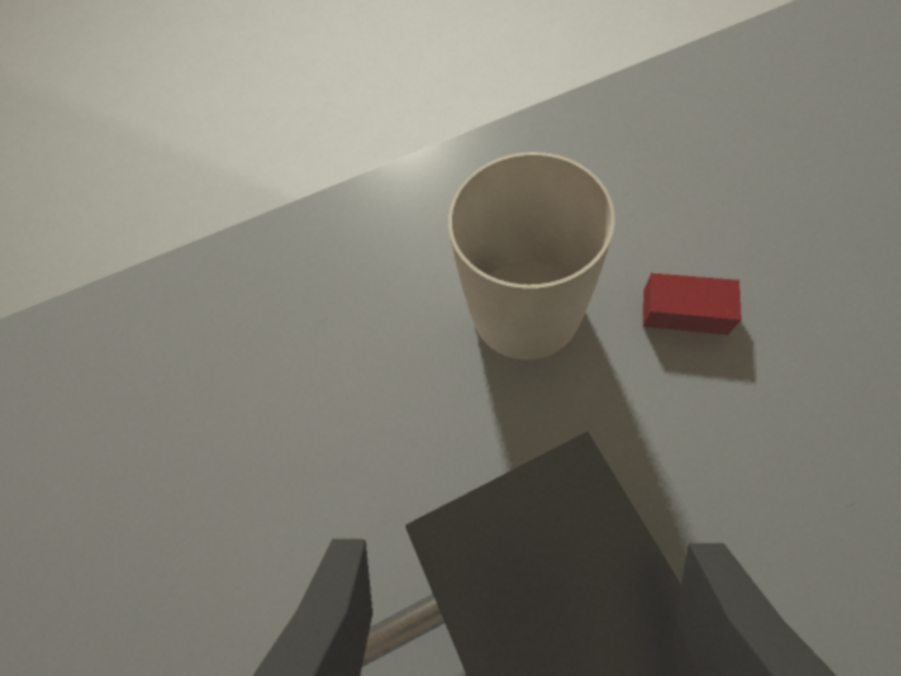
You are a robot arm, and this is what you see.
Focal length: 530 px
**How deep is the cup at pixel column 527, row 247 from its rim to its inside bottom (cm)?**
6.5 centimeters

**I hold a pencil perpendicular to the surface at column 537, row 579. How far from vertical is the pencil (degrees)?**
0°

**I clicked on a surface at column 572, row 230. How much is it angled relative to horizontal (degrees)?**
88°

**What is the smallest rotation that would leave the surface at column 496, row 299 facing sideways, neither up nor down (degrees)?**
1°

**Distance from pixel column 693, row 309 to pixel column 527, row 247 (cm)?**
7.4 centimeters

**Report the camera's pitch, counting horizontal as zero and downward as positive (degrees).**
65°

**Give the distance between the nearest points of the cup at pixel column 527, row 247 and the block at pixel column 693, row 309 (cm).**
2.5 centimeters

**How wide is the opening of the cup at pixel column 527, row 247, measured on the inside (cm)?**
5.3 centimeters

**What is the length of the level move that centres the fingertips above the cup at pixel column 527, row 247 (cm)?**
11.1 centimeters

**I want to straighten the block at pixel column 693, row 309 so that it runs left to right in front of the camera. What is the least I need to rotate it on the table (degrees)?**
9°

